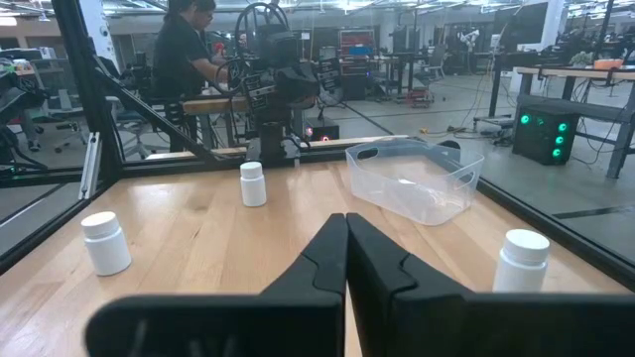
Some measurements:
Query: Along the horizontal axis, is the end effector left of the cap near x=526, y=247? Yes or no?
Result: Yes.
Query: which way should the gripper go, right or left, to give the basket near x=435, y=193 more room?
Result: Left.
Query: relative to the camera, is the basket near x=435, y=193 farther or closer than the cap near x=526, y=247?
Result: Farther.
